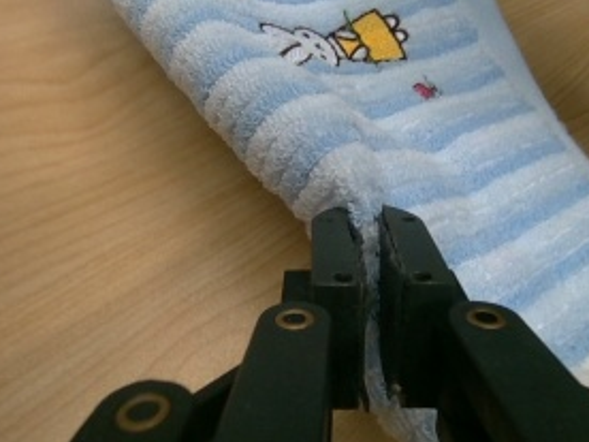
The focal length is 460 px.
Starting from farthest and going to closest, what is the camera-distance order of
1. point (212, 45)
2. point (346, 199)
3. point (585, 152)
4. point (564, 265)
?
point (585, 152) > point (564, 265) > point (212, 45) > point (346, 199)

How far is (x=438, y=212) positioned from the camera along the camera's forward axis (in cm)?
14.7

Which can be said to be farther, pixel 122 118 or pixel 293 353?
pixel 122 118

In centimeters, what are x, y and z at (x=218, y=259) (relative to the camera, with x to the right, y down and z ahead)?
(-2.3, 1.2, 14.7)

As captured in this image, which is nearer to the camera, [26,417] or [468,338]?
[468,338]

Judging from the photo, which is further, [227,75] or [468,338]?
[227,75]

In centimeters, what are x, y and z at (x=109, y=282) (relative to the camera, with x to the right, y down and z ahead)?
(-5.4, 1.8, 13.7)

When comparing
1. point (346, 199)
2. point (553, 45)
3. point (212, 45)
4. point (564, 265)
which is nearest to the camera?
point (346, 199)

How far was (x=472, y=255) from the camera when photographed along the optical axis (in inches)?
5.96

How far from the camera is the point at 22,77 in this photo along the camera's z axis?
174mm

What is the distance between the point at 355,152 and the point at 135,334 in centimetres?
7.8

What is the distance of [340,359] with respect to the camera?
0.08 m

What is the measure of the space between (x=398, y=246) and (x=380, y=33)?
0.435 ft

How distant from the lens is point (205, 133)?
0.17 metres

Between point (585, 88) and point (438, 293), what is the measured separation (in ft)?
0.70

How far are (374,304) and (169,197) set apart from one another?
0.283 feet

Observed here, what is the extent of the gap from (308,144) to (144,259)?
0.210 ft

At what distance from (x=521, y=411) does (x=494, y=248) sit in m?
0.12

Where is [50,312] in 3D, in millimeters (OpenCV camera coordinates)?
(-67, 25, 130)

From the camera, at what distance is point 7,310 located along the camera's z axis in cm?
12.9

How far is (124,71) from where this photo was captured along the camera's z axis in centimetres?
18.3

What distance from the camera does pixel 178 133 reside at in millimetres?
171

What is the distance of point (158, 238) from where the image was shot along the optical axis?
14.8 cm
